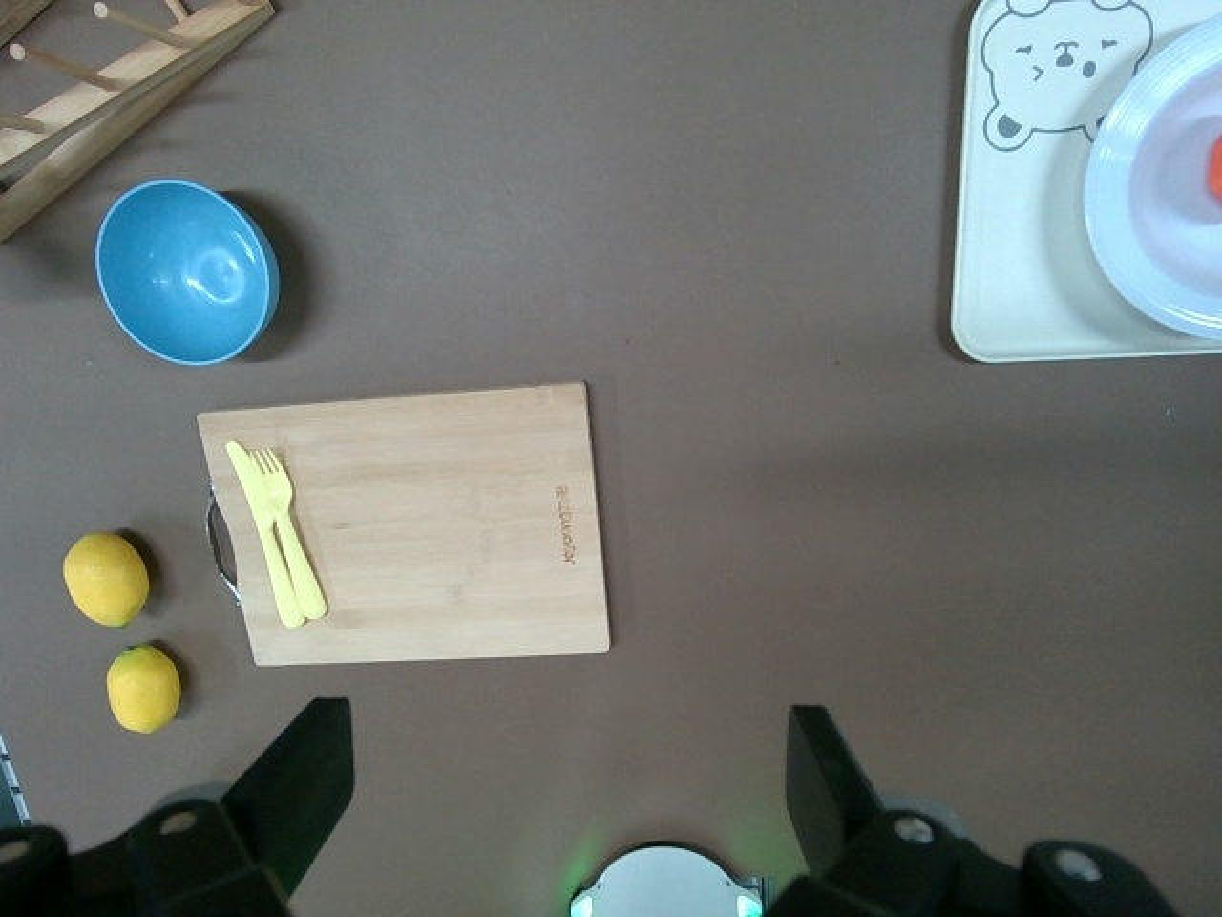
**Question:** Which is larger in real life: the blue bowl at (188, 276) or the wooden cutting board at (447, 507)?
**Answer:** The wooden cutting board.

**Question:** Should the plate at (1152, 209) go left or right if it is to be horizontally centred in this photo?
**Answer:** Left.

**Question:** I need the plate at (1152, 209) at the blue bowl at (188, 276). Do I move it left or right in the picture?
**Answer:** Left.

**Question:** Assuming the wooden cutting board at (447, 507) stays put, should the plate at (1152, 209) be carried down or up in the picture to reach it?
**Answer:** Down.

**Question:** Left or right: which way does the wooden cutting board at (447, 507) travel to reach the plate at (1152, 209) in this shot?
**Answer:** Right.

